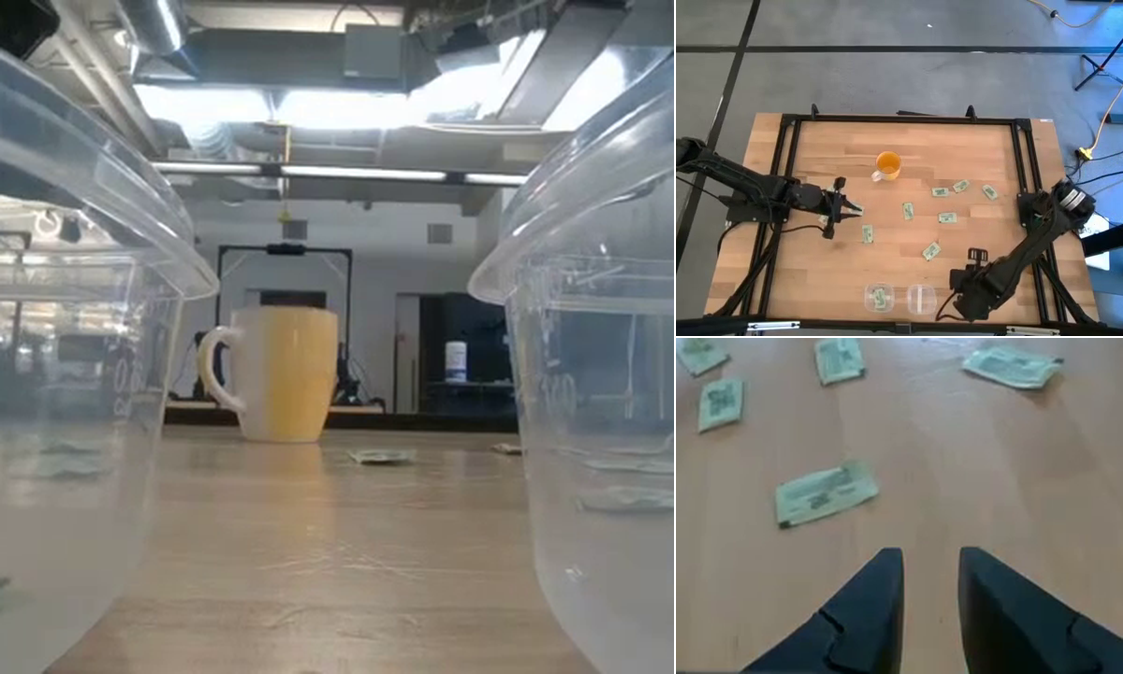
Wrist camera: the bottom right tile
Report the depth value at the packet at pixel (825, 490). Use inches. I'd say 12.3 in.
